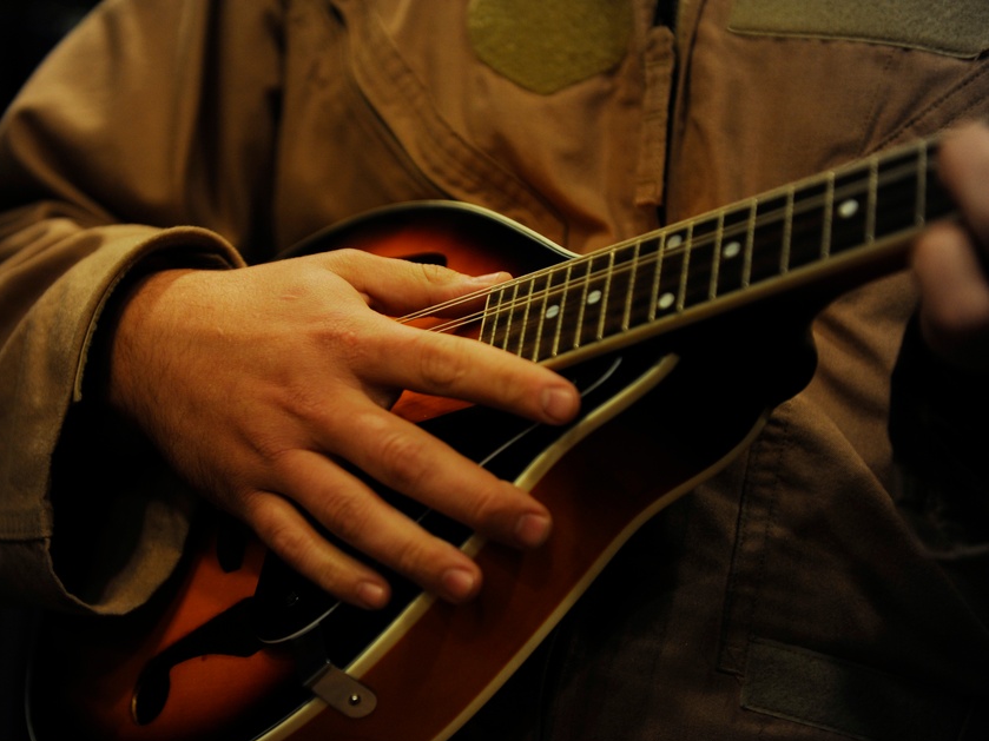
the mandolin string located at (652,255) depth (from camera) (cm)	41.0
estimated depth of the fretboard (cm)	38.8
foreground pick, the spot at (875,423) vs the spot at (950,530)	spot at (950,530)
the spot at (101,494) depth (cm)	59.8
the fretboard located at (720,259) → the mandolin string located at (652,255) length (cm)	3.0
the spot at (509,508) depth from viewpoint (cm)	42.0
